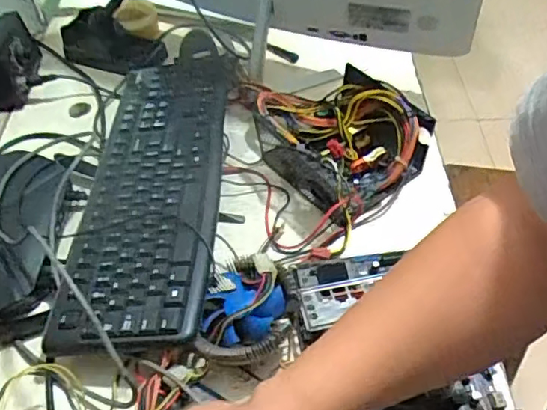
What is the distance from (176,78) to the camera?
0.762 m

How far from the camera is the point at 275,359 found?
1.801 feet

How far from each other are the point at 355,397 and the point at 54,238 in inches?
14.94

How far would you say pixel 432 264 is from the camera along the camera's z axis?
0.363m

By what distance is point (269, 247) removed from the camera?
65.4 cm

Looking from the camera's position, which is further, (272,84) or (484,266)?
(272,84)

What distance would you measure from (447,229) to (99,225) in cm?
37.8

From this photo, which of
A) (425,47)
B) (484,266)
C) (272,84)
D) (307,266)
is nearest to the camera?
(484,266)

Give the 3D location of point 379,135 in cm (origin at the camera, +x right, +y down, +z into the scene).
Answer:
(13.1, -8.7, 71.5)

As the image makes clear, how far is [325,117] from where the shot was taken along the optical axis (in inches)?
28.74

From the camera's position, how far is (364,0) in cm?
66.6

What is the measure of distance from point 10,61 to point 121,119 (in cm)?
16.1

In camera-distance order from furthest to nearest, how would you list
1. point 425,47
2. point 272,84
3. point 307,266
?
point 272,84 → point 425,47 → point 307,266

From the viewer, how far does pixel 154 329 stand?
1.707 feet

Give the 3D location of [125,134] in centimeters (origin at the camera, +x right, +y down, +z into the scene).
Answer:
(-17.9, -8.5, 69.2)

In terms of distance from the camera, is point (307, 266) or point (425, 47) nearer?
point (307, 266)

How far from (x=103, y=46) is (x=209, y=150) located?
250mm

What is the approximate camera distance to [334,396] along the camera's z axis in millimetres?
361

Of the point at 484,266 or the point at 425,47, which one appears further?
the point at 425,47

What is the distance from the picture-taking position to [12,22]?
0.724m

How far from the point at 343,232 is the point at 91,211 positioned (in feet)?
0.929

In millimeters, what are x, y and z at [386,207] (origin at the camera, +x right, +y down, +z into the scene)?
(136, 3, 691)

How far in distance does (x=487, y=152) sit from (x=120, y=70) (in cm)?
162.4
